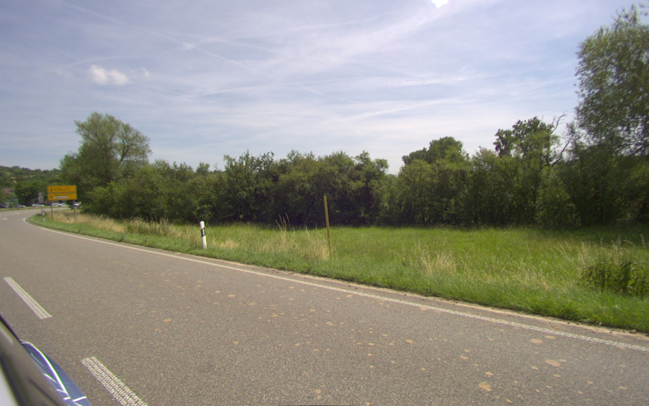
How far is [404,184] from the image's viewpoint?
27843 mm

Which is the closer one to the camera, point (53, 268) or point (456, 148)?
point (53, 268)

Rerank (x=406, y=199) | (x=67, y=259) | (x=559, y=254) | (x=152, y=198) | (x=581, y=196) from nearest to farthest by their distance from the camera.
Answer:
(x=67, y=259)
(x=559, y=254)
(x=581, y=196)
(x=406, y=199)
(x=152, y=198)

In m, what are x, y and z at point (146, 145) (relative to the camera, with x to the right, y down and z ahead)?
(-29.09, -9.13, 56.69)

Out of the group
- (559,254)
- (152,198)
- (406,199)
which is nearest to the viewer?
(559,254)

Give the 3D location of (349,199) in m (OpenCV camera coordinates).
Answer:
(2.42, -0.20, 27.43)

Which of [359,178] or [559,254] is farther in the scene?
[359,178]

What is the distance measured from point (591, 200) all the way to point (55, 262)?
89.1 feet

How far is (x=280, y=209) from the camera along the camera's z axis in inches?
1135

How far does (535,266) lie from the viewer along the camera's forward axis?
33.4 feet

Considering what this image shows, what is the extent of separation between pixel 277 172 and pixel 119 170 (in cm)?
3416

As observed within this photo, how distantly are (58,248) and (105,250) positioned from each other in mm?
2489

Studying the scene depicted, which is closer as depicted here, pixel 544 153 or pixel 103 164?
pixel 544 153

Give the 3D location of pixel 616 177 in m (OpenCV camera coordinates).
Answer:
(17.58, -1.38, 20.00)

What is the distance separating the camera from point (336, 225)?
27658mm

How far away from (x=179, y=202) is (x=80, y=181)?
27.2 metres

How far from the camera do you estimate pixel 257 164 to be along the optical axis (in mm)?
32932

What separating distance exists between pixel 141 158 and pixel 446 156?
174ft

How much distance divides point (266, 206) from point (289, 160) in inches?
186

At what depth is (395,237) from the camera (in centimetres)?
1951

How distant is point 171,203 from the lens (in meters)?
37.6

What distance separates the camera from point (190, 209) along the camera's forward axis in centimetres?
3370

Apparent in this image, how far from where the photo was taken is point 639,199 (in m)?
21.4
